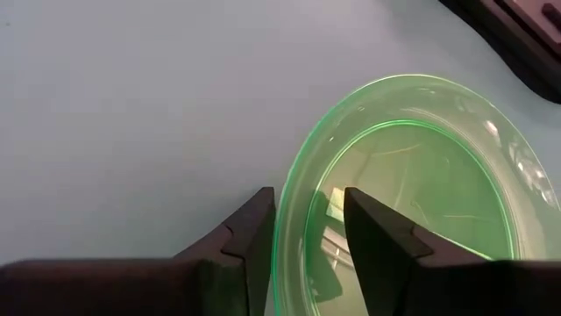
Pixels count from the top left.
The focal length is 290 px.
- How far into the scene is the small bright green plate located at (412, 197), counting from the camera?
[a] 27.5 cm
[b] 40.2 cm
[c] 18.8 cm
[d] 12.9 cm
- d
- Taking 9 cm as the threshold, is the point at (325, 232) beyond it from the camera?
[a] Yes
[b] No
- a
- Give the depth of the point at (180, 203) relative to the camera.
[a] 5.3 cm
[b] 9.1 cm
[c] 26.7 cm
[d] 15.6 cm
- b
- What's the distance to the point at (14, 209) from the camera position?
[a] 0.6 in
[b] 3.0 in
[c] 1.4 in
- b
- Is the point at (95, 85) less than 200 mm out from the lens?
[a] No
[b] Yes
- b
